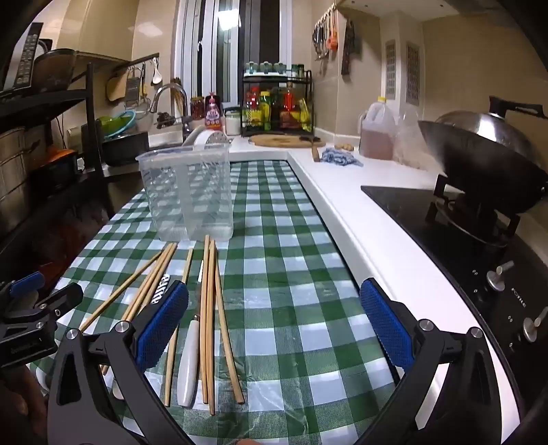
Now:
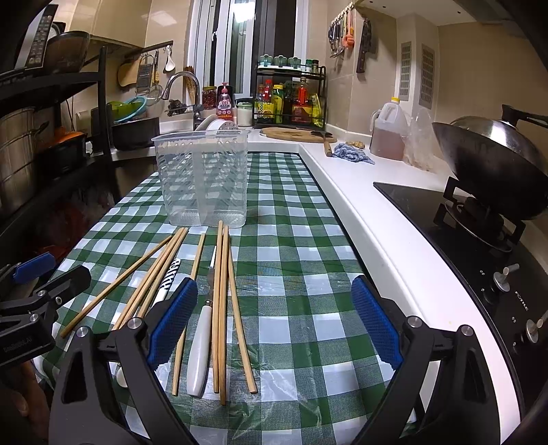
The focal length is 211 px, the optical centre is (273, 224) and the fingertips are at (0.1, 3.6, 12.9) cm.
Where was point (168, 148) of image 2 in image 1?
[155, 163]
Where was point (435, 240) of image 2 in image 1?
[424, 242]
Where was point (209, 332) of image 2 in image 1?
[197, 345]
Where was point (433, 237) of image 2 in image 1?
[422, 239]
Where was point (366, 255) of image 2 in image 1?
[352, 262]
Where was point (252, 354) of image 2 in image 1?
[239, 366]
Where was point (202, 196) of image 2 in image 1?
[190, 210]
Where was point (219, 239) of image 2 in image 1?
[206, 253]
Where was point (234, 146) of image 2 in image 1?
[219, 160]
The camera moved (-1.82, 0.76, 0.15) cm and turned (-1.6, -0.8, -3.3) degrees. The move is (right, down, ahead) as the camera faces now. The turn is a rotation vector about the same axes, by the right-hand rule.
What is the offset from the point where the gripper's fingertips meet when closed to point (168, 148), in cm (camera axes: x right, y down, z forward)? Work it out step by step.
Same point in image 1: (155, 163)
Lens distortion: too large to triangulate
Estimated depth ≈ 26.8 cm
Right of the camera ≈ -15.5 cm
Down from the camera ≈ -11.1 cm
From the fingertips = (right, down, depth) − fingertips = (-15.5, -11.1, 26.8) − (0.1, 3.6, 12.9) = (-15.6, -14.7, 13.9) cm
Would closing now pinch that exact spot? no
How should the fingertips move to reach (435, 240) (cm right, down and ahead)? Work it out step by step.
Same point in image 1: (424, 242)
Lens distortion: too large to triangulate
Estimated depth ≈ 23.3 cm
Right of the camera ≈ 23.0 cm
Down from the camera ≈ 2.3 cm
From the fingertips = (right, down, depth) − fingertips = (23.0, 2.3, 23.3) − (0.1, 3.6, 12.9) = (22.9, -1.3, 10.4) cm
Would closing now pinch that exact spot? no
